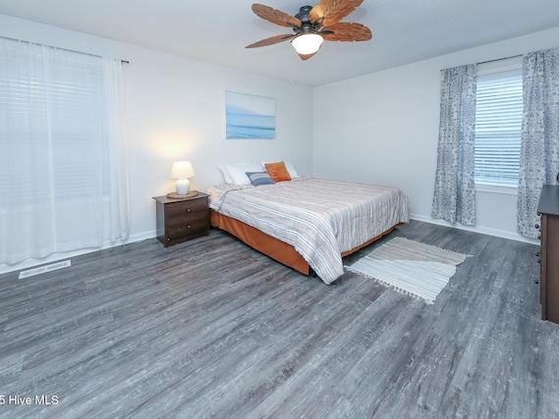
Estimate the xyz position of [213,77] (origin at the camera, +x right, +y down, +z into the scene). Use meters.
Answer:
(-1.00, -2.02, 4.26)

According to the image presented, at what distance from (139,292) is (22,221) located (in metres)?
1.59

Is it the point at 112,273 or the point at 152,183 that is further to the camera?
the point at 152,183

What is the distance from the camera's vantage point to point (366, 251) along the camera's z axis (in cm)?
331

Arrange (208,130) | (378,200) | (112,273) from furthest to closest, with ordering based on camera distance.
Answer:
(208,130), (378,200), (112,273)

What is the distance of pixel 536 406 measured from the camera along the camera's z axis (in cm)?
132

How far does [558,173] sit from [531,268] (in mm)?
1162

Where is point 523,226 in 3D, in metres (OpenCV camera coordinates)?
(3.05, 0.21, 3.45)

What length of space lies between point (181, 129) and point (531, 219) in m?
4.70

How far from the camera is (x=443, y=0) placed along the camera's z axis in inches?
95.4

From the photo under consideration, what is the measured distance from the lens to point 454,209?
13.1 feet

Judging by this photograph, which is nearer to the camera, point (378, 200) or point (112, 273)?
point (112, 273)

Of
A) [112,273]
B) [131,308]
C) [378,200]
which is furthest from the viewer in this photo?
[378,200]

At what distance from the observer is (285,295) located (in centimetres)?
239

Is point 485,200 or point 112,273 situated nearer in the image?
point 112,273

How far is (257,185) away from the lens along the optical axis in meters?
4.31

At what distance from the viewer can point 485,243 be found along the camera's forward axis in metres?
3.48

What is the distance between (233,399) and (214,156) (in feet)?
11.8

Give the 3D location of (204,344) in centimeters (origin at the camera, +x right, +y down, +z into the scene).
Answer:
(-48, 88, 181)

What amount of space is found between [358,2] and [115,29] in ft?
8.48

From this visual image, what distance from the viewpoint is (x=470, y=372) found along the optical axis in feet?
5.05

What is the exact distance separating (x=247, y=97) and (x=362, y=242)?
123 inches

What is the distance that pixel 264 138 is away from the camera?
5.08 m
